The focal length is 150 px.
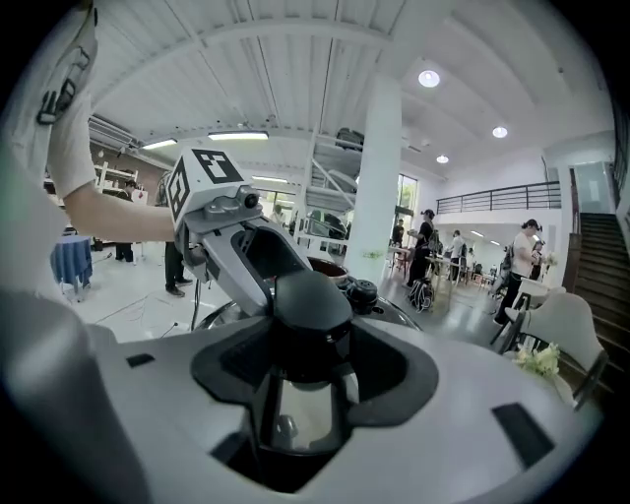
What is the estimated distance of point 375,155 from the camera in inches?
37.37

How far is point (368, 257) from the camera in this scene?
67.4 cm

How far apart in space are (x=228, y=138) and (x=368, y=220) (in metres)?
2.912

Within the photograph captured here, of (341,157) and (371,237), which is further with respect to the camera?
(341,157)

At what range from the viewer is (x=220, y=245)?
0.125 meters

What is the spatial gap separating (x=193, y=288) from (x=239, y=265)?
243.3 centimetres

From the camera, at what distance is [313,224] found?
4.313ft

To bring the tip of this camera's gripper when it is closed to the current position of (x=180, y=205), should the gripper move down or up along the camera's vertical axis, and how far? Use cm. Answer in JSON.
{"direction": "up", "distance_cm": 9.4}

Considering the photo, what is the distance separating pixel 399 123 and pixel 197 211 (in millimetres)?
1478

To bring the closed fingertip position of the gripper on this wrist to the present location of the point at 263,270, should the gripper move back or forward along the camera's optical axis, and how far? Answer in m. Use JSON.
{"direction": "forward", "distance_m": 0.089}

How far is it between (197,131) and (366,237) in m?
4.118

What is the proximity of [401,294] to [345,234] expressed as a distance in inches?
75.34

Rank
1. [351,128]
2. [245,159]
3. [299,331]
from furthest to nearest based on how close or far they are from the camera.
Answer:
[245,159] → [351,128] → [299,331]

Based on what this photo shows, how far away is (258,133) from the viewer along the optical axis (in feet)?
6.710

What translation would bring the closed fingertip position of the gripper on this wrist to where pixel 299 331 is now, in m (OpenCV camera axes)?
(-0.002, 0.000, -0.021)

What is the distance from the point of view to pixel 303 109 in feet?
5.934

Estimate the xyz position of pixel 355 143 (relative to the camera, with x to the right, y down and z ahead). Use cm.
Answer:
(37.3, -92.8, 115.5)

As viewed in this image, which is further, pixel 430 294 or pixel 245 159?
pixel 245 159

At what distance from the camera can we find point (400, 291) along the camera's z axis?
2533mm

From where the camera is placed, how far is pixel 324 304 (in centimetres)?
11.2

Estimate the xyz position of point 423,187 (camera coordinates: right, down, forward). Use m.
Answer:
(5.035, -2.716, 5.683)

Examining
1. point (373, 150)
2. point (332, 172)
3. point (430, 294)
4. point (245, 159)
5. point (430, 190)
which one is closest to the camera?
point (373, 150)

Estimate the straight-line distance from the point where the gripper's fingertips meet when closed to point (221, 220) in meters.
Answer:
0.125

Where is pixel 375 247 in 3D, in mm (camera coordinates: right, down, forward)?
(434, 8, 1011)

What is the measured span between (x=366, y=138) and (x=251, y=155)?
3812 mm

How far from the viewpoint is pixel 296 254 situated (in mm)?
177

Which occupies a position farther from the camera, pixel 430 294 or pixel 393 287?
pixel 393 287
